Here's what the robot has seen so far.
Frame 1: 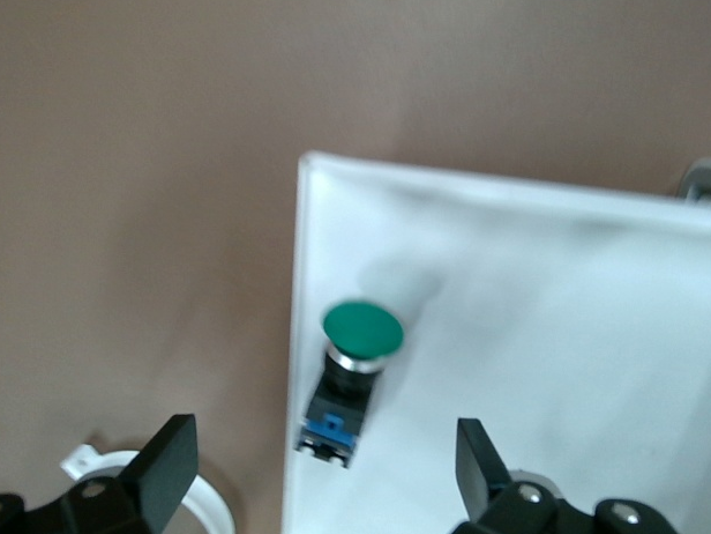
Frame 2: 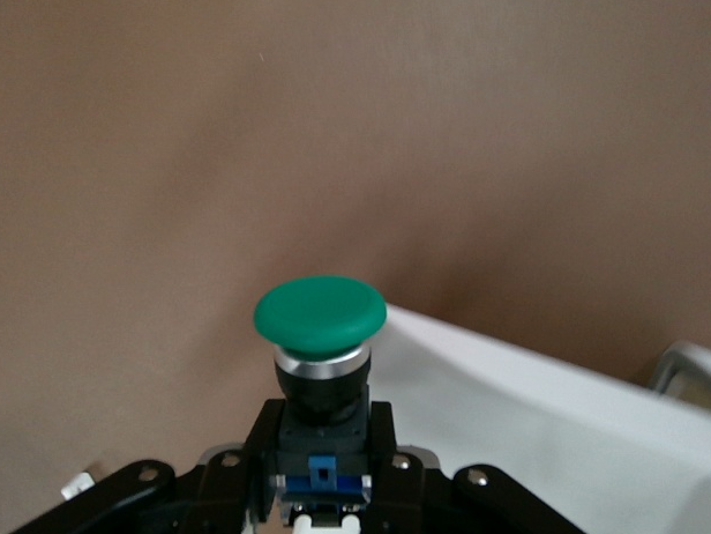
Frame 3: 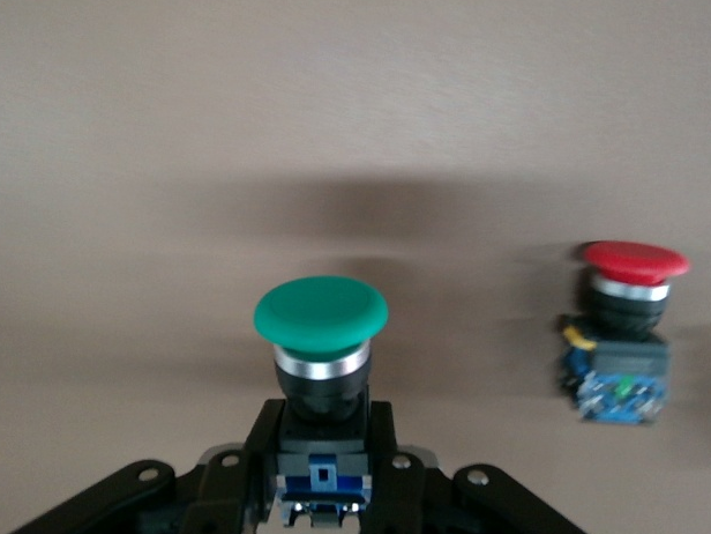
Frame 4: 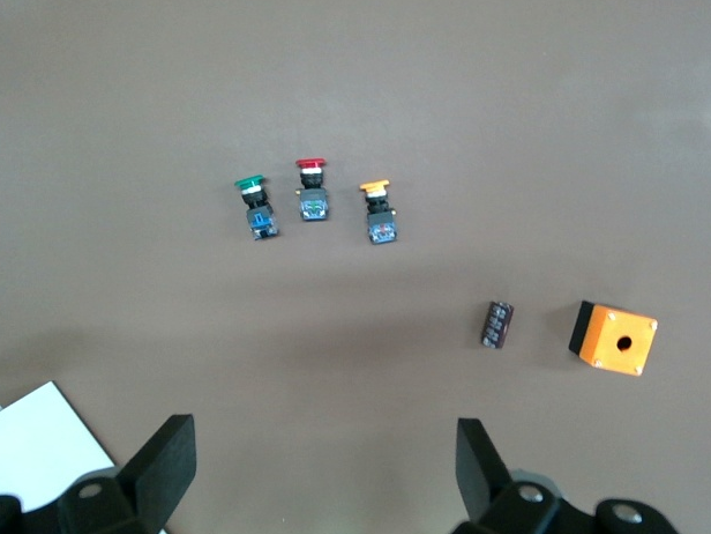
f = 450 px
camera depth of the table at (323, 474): 26.5 inches.
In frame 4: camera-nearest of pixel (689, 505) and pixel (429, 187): Pixel (429, 187).
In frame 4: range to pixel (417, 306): 25.0 inches.
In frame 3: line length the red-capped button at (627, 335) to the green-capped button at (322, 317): 5.7 inches.
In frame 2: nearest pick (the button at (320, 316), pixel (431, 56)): The button at (320, 316).
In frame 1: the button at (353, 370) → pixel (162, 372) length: 9.0 inches.
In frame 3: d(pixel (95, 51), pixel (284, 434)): 7.8 inches.
